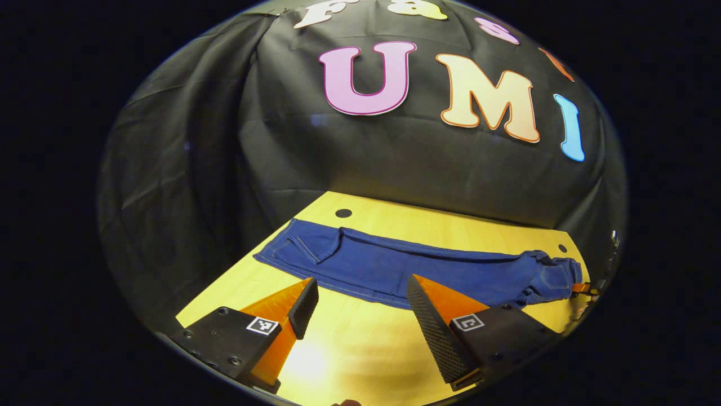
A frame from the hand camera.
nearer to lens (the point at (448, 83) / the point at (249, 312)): the point at (249, 312)
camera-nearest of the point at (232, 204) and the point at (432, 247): the point at (432, 247)
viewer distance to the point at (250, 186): 29 inches
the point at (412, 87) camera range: 15 inches
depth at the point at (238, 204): 28 inches
